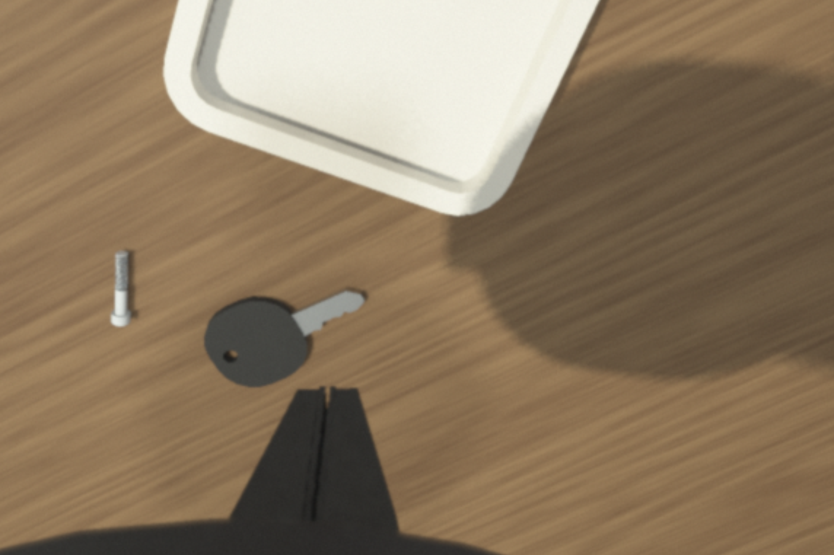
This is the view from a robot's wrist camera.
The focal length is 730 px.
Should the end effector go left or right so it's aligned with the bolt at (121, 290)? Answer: My answer: left.
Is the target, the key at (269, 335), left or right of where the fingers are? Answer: left
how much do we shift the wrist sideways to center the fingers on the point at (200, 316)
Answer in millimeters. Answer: Around 41 millimeters to the left.
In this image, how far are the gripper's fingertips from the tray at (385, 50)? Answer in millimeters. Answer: The fingertips are 90 millimeters from the tray at (385, 50).
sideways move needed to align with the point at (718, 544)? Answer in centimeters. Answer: From here, 12.0 centimeters to the right.
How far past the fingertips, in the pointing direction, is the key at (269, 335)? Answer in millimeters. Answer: Close to 78 millimeters.
